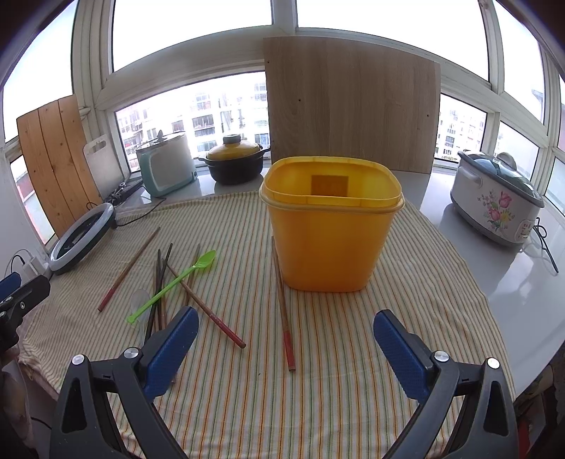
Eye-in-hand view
**Question:** Teleop here, how wide is the tall yellow plastic tub so I can set the jaws?
**Answer:** ~120 millimeters.

**Question:** the depth at the wooden chopstick at x=287, y=338?
**Answer:** ~227 millimeters.

